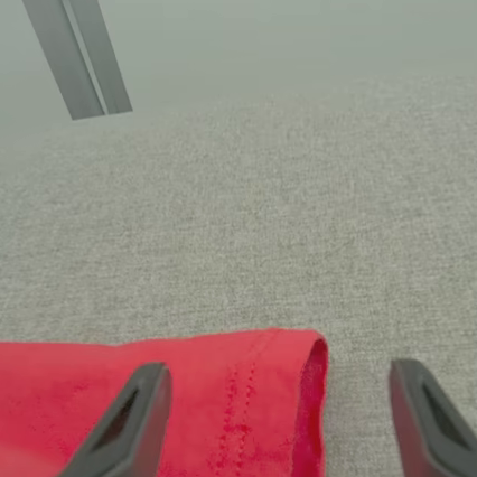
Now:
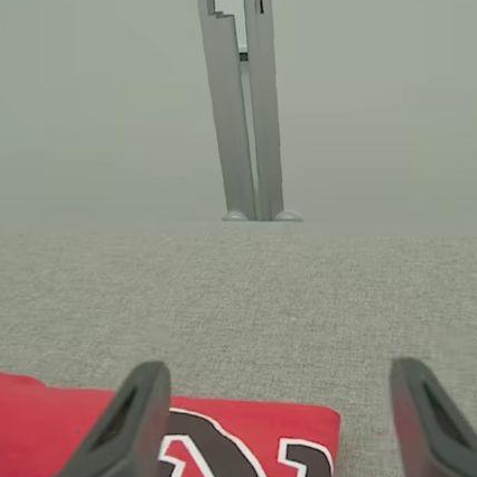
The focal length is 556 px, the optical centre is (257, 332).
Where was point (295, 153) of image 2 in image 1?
[130, 51]
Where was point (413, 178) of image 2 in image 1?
[259, 60]
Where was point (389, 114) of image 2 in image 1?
out of view
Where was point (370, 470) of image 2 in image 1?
[107, 339]
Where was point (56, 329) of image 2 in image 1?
out of view
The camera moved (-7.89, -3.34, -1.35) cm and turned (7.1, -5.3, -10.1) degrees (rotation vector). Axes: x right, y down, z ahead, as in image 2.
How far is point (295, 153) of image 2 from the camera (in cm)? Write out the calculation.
In image 1: (130, 51)
Lens distortion: small
Without the rotation = (130, 51) rotated by (-7.1, 5.3, 10.1) degrees = (230, 123)
Parallax in x = 230 − 295 = -65 px
Pixels from centre = 230 − 257 = -27 px
Depth = (focal length × move right − pixels from centre × move ahead) / parallax = (556 × (-7.89) − (-27) × (-1.35)) / (-65) = (-4386.84 − 36.45) / (-65) = -4423.29 / (-65) = 68.1 cm
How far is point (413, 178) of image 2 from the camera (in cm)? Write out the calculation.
In image 1: (259, 60)
Lens distortion: small
Without the rotation = (259, 60) rotated by (-7.1, 5.3, 10.1) degrees = (349, 147)
Parallax in x = 349 − 413 = -64 px
Pixels from centre = 349 − 257 = 92 px
Depth = (focal length × move right − pixels from centre × move ahead) / parallax = (556 × (-7.89) − 92 × (-1.35)) / (-64) = (-4386.84 − (-124.2)) / (-64) = -4262.64 / (-64) = 66.6 cm
